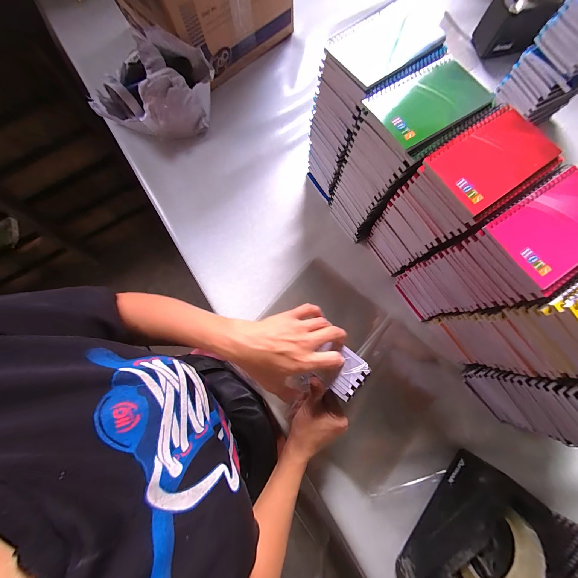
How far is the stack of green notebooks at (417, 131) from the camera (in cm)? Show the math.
Edge pixels: (331, 212), (471, 74)
True span ≈ 31.2 cm
Apparent span = sqrt((471 - 331)^2 + (212 - 74)^2) = 197 px
Focal length ≈ 250 px
Depth = focal length * true span / apparent span = 250 * 31.2 / 197 = 39.6 cm
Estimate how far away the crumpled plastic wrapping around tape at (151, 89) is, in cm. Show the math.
Edge pixels: (109, 76), (207, 129)
True span ≈ 23.0 cm
Apparent span = sqrt((207 - 109)^2 + (129 - 76)^2) = 111 px
Depth = focal length * true span / apparent span = 250 * 23.0 / 111 = 51.8 cm
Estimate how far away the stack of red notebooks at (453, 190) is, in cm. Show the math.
Edge pixels: (371, 249), (540, 129)
True span ≈ 31.7 cm
Apparent span = sqrt((540 - 371)^2 + (249 - 129)^2) = 207 px
Depth = focal length * true span / apparent span = 250 * 31.7 / 207 = 38.3 cm
